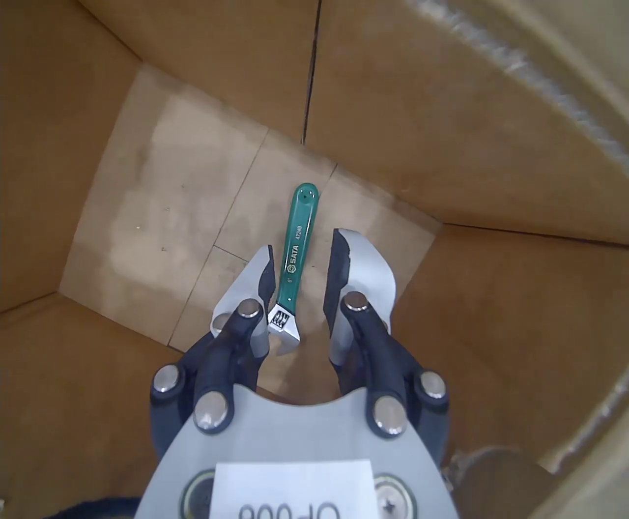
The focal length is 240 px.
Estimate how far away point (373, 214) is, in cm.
20.8
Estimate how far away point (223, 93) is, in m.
0.17
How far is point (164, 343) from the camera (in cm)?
22.6
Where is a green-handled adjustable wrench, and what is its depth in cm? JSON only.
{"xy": [282, 323], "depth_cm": 21.6}
